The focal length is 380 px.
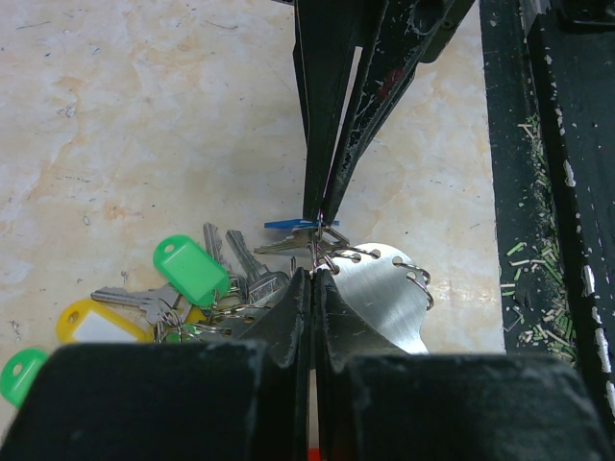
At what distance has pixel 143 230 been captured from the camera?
0.658 feet

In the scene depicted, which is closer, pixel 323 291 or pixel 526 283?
pixel 323 291

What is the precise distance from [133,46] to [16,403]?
0.23m

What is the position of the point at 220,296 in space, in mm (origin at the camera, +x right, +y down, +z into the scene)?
(-43, 31, 176)

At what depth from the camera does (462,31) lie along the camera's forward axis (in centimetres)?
27.0

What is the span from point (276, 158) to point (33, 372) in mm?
157

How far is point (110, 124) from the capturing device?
235 mm

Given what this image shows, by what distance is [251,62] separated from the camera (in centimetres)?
25.8

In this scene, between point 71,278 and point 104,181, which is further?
point 104,181

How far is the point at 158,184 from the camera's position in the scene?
214 mm

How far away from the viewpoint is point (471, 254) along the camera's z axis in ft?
0.63

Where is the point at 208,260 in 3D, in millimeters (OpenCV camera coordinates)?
(-52, 15, 185)

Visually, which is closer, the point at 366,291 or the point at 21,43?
the point at 366,291

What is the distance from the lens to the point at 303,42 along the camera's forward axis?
0.11m

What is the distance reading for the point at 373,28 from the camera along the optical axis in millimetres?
105

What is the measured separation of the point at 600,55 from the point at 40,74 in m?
0.38

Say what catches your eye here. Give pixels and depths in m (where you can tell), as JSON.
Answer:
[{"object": "small keyring", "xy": [325, 255]}, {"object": "silvery plate", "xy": [380, 293], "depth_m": 0.150}, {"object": "keys", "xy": [252, 275], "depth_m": 0.187}]

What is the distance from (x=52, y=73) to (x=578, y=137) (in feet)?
1.13
